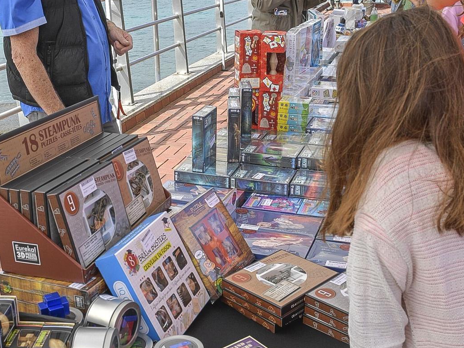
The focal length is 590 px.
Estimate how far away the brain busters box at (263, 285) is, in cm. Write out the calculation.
Endpoints: (222, 286), (334, 271)
Actual size: about 28.5 cm
Size in pixels = sqrt((334 - 222)^2 + (286 - 271)^2) = 113 px
Depth = focal length * actual size / size in pixels = 590 * 28.5 / 113 = 148.8 cm
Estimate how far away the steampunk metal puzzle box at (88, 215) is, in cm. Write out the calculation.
Endpoints: (111, 163), (83, 268)
Actual size: about 25.0 cm
Size in pixels = sqrt((111 - 83)^2 + (268 - 163)^2) = 109 px
Depth = focal length * actual size / size in pixels = 590 * 25.0 / 109 = 135.3 cm
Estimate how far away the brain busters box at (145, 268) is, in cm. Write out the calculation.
Endpoints: (129, 233), (183, 334)
Actual size: about 26.4 cm
Size in pixels = sqrt((183 - 129)^2 + (334 - 233)^2) = 115 px
Depth = focal length * actual size / size in pixels = 590 * 26.4 / 115 = 135.4 cm
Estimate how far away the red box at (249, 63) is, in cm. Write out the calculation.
Endpoints: (256, 30), (253, 89)
Actual size: about 27.1 cm
Size in pixels = sqrt((256 - 253)^2 + (89 - 30)^2) = 59 px
Depth = focal length * actual size / size in pixels = 590 * 27.1 / 59 = 271.0 cm
